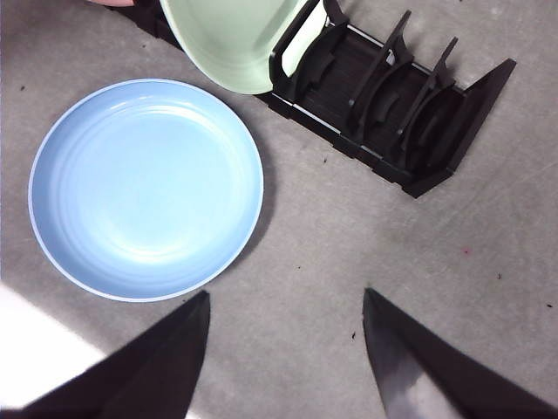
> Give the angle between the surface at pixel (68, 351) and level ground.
About 0°.
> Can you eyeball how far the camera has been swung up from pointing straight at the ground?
About 12°.
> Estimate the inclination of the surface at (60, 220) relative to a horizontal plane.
About 26°.
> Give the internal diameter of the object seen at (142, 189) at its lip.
About 7 in.
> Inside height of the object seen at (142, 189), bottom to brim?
About 1 in.
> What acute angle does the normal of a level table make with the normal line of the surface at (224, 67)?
About 53°.
